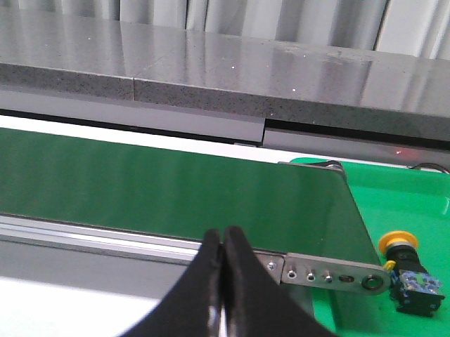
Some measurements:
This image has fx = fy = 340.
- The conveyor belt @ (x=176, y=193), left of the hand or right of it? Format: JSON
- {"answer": "left"}
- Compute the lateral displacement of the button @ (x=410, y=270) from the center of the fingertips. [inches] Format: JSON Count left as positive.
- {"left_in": -6.5}
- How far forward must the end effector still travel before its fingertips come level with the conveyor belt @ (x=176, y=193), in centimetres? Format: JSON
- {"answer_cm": 19.0}
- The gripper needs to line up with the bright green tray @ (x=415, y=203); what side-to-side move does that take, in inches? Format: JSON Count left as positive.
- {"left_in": -9.8}
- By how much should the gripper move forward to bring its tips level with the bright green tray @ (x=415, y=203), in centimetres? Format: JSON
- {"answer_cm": 30.1}
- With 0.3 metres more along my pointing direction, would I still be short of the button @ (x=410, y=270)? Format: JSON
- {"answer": false}
